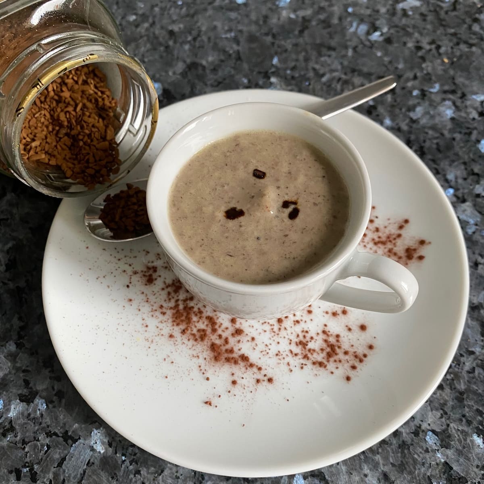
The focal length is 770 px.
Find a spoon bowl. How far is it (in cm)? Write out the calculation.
Position in the image: (97, 208)
Edges: (92, 235), (142, 178)
Apparent span = √((142 - 92)² + (235 - 178)²) = 76 px
Real span ≈ 3.3 cm
Depth = focal length × real span / apparent span = 770 × 3.3 / 76 = 33.4 cm
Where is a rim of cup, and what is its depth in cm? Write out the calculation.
Position in the image: (196, 137)
Edges: (148, 179), (370, 208)
Apparent span = √((370 - 148)² + (208 - 179)²) = 224 px
Real span ≈ 8.5 cm
Depth = focal length × real span / apparent span = 770 × 8.5 / 224 = 29.2 cm
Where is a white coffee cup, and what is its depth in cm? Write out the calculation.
Position in the image: (321, 271)
Edges: (167, 141), (400, 311)
Apparent span = √((400 - 167)² + (311 - 141)²) = 288 px
Real span ≈ 10.9 cm
Depth = focal length × real span / apparent span = 770 × 10.9 / 288 = 29.1 cm
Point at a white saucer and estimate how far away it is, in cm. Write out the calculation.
Position in the image: (295, 397)
Edges: (60, 360), (466, 299)
Apparent span = √((466 - 60)² + (360 - 299)²) = 411 px
Real span ≈ 16.0 cm
Depth = focal length × real span / apparent span = 770 × 16.0 / 411 = 30.0 cm
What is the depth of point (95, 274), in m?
0.322
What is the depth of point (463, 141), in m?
0.383
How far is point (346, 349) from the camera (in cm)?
30.4
